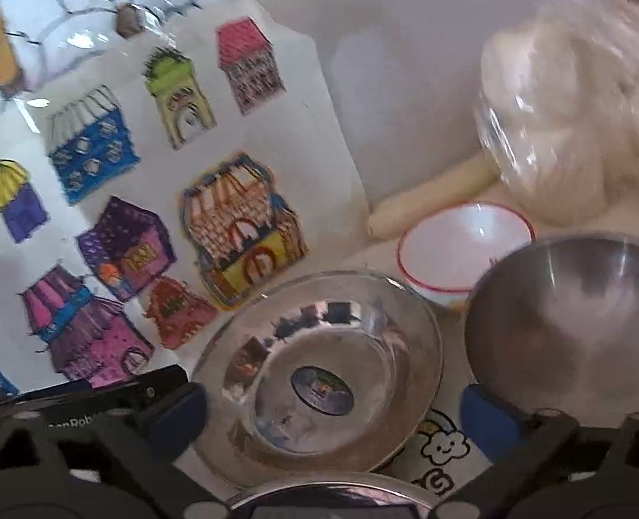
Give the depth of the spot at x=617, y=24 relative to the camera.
Looks like 197 mm.
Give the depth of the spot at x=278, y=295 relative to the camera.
Looks like 297 mm.
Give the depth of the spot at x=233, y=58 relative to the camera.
Looks like 257 mm.
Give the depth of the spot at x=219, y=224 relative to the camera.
Looks like 297 mm.
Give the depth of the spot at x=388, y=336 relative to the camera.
Looks like 253 mm.
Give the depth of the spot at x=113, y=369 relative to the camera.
Looks like 298 mm.
